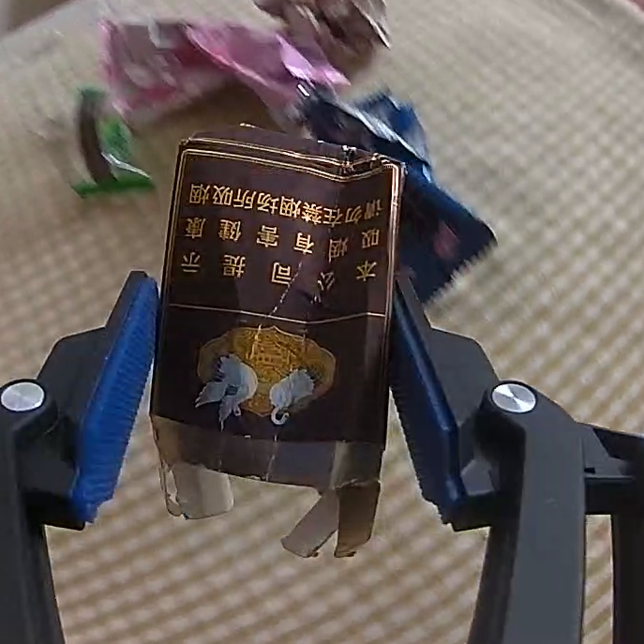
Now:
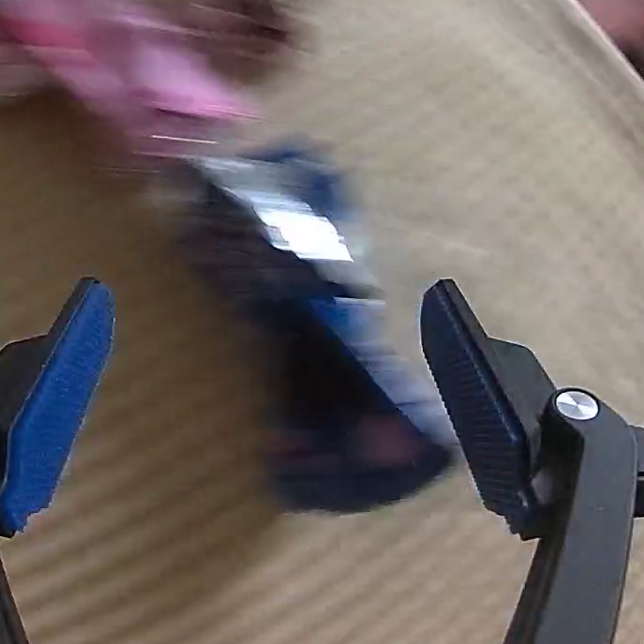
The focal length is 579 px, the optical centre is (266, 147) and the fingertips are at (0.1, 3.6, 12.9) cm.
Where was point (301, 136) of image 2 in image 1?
[392, 93]
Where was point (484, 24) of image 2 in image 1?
[519, 7]
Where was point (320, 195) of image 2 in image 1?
[401, 124]
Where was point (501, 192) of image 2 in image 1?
[545, 115]
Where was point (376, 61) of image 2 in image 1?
[440, 45]
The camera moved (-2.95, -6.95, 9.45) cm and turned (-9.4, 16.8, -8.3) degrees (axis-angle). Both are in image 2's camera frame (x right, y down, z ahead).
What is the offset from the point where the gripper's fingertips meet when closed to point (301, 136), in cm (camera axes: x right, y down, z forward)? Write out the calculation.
Same point in image 1: (392, 93)
Lens distortion: small
Corrected for the turn = (392, 93) rotated by (9.4, -16.8, 8.3) degrees = (235, 4)
Disparity in y = 4 - 136 = -132 px
Pixels from centre = 4 - 147 = -143 px
Depth = (focal length * move down - pixels from centre * move ahead) / disparity = (579 * (-6.95) - (-143) * 9.45) / (-132) = (-4024.05 - (-1351.35)) / (-132) = -2672.7 / (-132) = 20.2 cm
Right of the camera = (x - centre x) * depth / focal length = (301 - 266) * 20.2 / 579 = 1.2 cm
Down from the camera = (y - centre y) * depth / focal length = (136 - 147) * 20.2 / 579 = -0.4 cm
From the fingertips = (right, down, depth) - fingertips = (1.2, -0.4, 20.2) - (0.1, 3.6, 12.9) = (1.1, -4.0, 7.3) cm
Between the fingers? no
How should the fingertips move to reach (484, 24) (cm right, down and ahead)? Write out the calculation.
Same point in image 1: (519, 7)
Lens distortion: too large to triangulate
Estimated depth ≈ 26.0 cm
Right of the camera ≈ 10.5 cm
Down from the camera ≈ -5.9 cm
From the fingertips = (right, down, depth) - fingertips = (10.5, -5.9, 26.0) - (0.1, 3.6, 12.9) = (10.4, -9.5, 13.1) cm
Between the fingers? no
